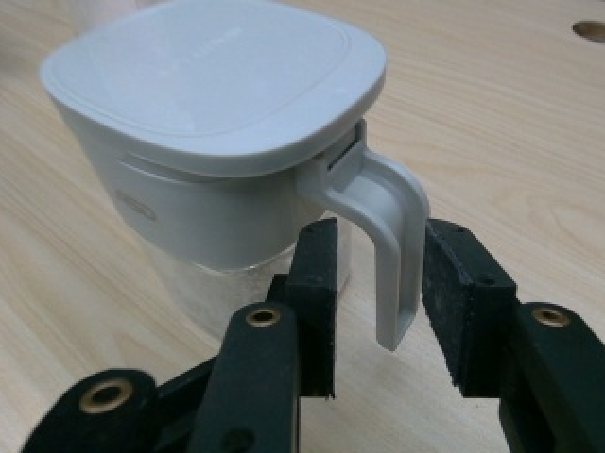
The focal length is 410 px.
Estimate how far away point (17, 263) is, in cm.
20.5
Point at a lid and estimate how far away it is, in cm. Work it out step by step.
Pixel: (233, 80)
Opposite edges: (46, 88), (379, 88)
Apparent size = 379 − 46 = 333 px
Real size ≈ 8.5 cm
Distance from the camera = focal length × real size ÷ apparent size = 410 × 8.5 ÷ 333 = 10.5 cm
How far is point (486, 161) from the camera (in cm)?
26.0
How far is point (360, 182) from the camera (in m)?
0.11
